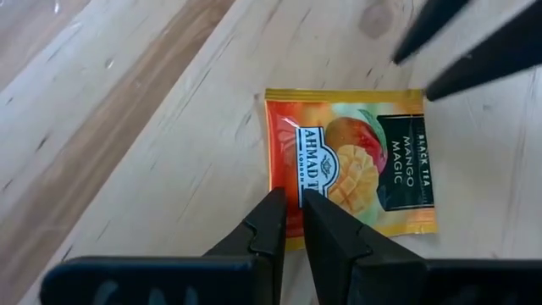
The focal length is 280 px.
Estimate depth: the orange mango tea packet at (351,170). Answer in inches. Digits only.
4.3
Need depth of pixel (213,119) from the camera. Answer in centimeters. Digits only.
10.6
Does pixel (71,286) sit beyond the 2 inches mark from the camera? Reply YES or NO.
NO
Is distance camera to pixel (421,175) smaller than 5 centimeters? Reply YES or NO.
NO
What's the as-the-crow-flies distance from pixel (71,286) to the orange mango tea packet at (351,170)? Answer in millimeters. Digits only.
94
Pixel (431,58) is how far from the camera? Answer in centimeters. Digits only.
14.8
